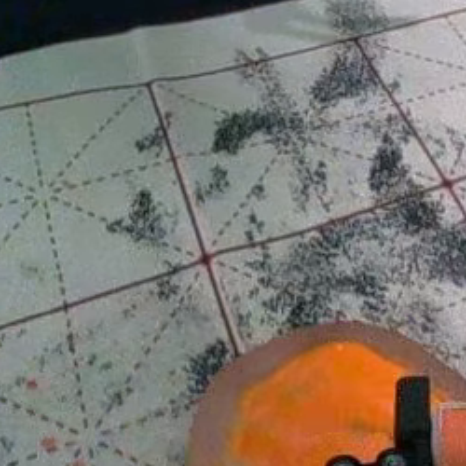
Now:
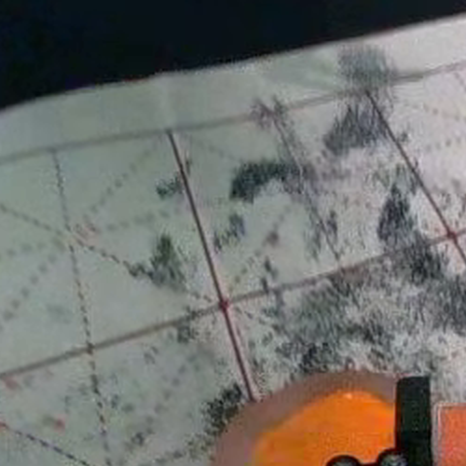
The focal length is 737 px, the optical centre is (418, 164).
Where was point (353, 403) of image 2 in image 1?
[344, 356]
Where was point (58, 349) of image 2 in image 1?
[32, 307]
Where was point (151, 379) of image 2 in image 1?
[131, 336]
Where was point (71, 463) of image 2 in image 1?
[46, 424]
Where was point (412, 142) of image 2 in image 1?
[404, 91]
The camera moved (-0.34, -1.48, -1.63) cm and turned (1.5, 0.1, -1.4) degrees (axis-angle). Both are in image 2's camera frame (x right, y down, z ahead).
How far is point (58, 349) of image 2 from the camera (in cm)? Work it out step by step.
In image 1: (32, 307)
Lens distortion: small
Without the rotation = (32, 307) rotated by (-1.5, -0.1, 1.4) degrees = (25, 318)
Parallax in x = 25 - 58 = -33 px
Pixels from centre = 25 - 418 = -393 px
Depth = (focal length * move right - pixels from centre * move ahead) / parallax = (737 * (-0.34) - (-393) * (-1.63)) / (-33) = (-250.58 - 640.59) / (-33) = -891.17 / (-33) = 27.0 cm
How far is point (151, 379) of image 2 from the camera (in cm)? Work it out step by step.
In image 1: (131, 336)
Lens distortion: small
Without the rotation = (131, 336) rotated by (-1.5, -0.1, 1.4) degrees = (123, 349)
Parallax in y = 349 - 379 = -30 px
Pixels from centre = 349 - 164 = 185 px
Depth = (focal length * move down - pixels from centre * move ahead) / parallax = (737 * (-1.48) - 185 * (-1.63)) / (-30) = (-1090.76 - (-301.55)) / (-30) = -789.21 / (-30) = 26.3 cm
